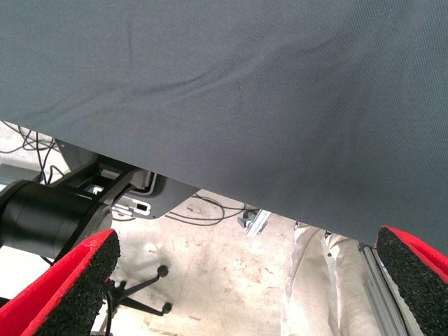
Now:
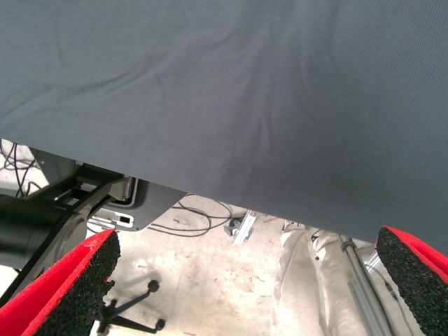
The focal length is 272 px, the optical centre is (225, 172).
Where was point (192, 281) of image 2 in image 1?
[201, 268]
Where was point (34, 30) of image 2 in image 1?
[105, 24]
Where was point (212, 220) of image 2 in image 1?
[226, 210]
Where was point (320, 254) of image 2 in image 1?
[333, 251]
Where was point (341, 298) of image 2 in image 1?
[353, 298]
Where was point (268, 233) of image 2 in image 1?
[281, 227]
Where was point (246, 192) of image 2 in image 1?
[312, 208]
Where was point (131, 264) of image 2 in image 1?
[142, 248]
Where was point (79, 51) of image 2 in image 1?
[152, 49]
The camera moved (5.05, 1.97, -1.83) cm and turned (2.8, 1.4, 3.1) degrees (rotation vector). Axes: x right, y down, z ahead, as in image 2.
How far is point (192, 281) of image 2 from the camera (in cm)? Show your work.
Same point in image 1: (201, 268)
Lens distortion: small
Corrected for the turn = (201, 268) rotated by (-2.8, -1.4, -3.1) degrees = (199, 285)
Shift in x = 199 − 192 = 7 px, too small to triangulate
Estimated depth ≈ 176.4 cm
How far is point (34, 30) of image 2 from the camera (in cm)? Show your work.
Same point in image 1: (105, 24)
Lens distortion: small
Corrected for the turn = (105, 24) rotated by (-2.8, -1.4, -3.1) degrees = (93, 46)
Shift in x = 93 − 34 = 59 px
Pixels from centre = 93 − 225 = -132 px
Depth = (focal length × move right − pixels from centre × move ahead) ÷ shift = (272 × 5.05 − (-132) × (-1.83)) ÷ 59 = (1373.6 − 241.56) ÷ 59 = 1132.04 ÷ 59 = 19.2 cm
